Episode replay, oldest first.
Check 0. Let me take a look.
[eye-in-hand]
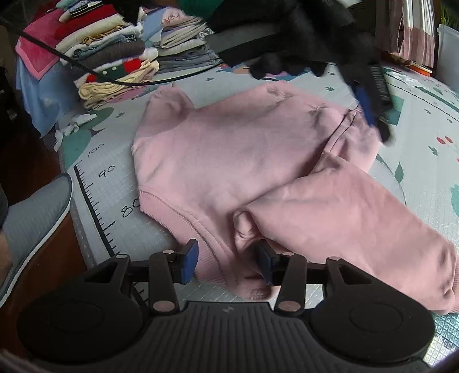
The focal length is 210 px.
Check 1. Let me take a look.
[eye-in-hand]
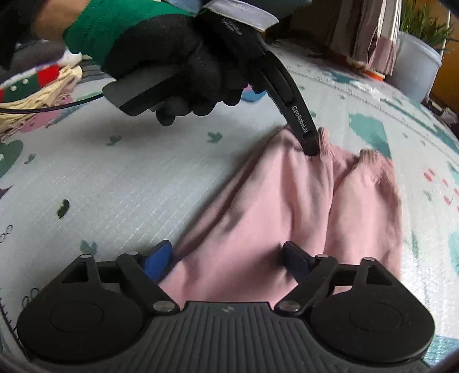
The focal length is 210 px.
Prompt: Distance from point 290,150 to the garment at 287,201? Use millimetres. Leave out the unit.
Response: 66

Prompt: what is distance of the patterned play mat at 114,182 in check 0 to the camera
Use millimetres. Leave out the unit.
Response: 264

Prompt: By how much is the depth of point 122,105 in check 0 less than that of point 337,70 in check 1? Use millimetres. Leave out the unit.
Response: 210

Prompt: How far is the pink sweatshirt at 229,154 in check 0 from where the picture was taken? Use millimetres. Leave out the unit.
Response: 257

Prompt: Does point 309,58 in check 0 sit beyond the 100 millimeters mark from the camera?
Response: Yes

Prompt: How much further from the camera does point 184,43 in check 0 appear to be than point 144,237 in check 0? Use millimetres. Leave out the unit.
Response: 344

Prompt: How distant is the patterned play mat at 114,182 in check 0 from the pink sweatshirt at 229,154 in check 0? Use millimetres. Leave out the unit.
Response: 160

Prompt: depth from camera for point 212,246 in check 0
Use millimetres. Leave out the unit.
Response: 176

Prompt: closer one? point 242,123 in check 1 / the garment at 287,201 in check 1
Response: garment at 287,201 in check 1

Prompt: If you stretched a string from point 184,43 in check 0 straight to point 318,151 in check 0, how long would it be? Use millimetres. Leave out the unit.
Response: 575

